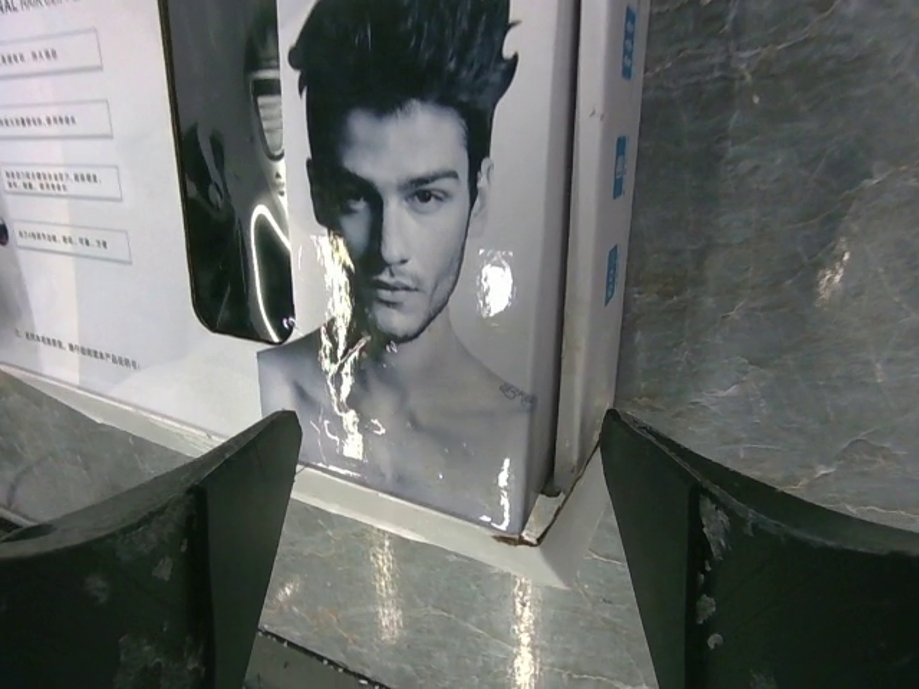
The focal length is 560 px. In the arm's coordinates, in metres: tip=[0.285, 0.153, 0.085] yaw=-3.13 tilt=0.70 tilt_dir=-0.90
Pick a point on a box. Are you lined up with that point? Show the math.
Box: at (174, 269)
Where the gripper would land, going straight down: (449, 424)
Offset right in the picture ≈ -0.100 m
Offset up in the picture ≈ 0.034 m
Picture right, in the arm's axes = (cos(yaw), sin(yaw)) = (cos(-3.13), sin(-3.13)) = (-1.000, -0.012)
Picture up, in the arm's axes = (-sin(yaw), cos(yaw)) = (0.012, -1.000)
Move = offset right · picture right + offset up · picture up = -0.100 · (-1.000, -0.012) + 0.034 · (0.012, -1.000) = (0.100, -0.033) m
Goal = tip + move = (0.285, 0.153) + (0.100, -0.033) = (0.385, 0.120) m
Length of the move = √(0.100² + (-0.033)²) = 0.105 m
Lined up (within 0.02 m)? 0.105 ≥ 0.02, so no
